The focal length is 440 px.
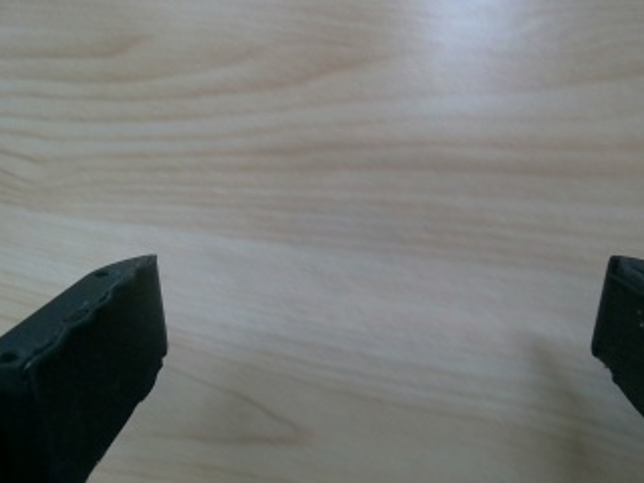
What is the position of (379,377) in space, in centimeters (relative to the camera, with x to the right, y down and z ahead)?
(1.4, 3.4, 10.8)

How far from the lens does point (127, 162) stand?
14.9cm

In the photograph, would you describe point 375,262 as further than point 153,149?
No

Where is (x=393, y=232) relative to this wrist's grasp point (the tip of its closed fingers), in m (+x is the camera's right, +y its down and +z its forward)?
(0.007, -0.011, 0.015)

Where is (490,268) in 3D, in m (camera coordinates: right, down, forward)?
(0.046, 0.007, 0.118)

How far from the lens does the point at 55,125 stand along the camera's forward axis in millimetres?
161

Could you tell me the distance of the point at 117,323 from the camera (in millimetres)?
75

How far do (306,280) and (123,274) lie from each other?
0.054m

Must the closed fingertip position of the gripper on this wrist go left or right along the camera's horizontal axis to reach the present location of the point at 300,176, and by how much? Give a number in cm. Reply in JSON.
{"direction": "left", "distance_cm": 2.0}

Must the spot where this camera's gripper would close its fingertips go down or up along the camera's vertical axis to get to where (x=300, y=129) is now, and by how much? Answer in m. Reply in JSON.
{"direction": "up", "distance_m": 0.046}

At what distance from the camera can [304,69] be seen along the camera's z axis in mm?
161

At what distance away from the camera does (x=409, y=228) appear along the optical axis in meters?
0.127

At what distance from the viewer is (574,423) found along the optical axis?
98 millimetres

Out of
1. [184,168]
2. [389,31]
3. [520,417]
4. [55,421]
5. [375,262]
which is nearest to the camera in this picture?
[55,421]

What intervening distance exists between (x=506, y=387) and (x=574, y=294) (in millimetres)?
32

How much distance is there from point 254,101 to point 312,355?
0.092m

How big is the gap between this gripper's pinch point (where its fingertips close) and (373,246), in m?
0.015

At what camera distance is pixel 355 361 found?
0.111m

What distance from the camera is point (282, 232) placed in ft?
0.429

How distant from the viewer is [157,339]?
0.287ft

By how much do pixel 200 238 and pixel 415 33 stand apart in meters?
0.111

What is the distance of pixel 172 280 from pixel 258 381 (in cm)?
4.0

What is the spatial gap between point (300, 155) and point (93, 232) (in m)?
0.069

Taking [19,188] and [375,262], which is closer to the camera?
[375,262]

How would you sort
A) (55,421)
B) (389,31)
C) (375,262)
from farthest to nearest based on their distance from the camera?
(389,31)
(375,262)
(55,421)

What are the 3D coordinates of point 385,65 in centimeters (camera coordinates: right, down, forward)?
(2.3, -6.4, 15.8)

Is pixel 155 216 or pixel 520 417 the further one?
pixel 155 216
